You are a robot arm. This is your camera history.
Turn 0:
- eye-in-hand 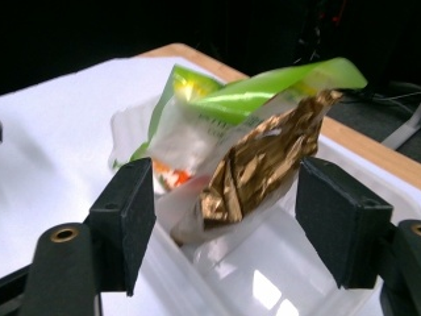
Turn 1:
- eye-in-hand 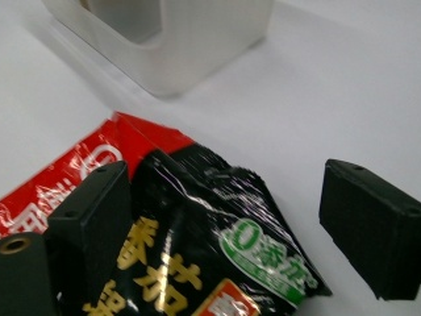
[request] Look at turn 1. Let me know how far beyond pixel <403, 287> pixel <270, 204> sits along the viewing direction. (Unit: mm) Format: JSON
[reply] {"result_mm": 63}
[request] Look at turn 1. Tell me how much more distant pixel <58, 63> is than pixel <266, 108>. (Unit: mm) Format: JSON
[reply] {"result_mm": 47}
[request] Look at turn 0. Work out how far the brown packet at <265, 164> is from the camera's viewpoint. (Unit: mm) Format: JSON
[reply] {"result_mm": 136}
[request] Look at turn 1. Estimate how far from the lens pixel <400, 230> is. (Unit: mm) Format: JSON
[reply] {"result_mm": 68}
